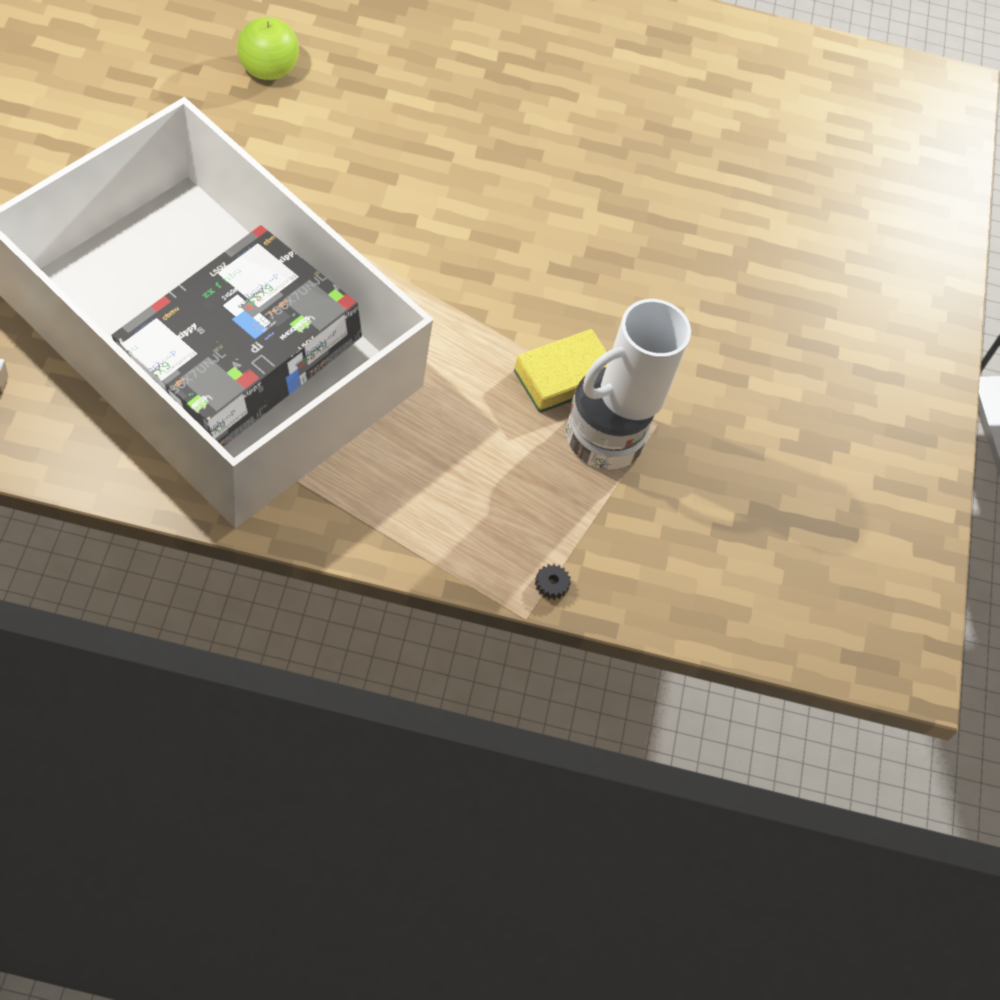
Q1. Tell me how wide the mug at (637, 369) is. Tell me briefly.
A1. Maybe 0.07m.

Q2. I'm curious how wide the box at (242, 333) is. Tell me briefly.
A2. Roughly 0.20m.

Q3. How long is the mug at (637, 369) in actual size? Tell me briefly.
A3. Roughly 0.12m.

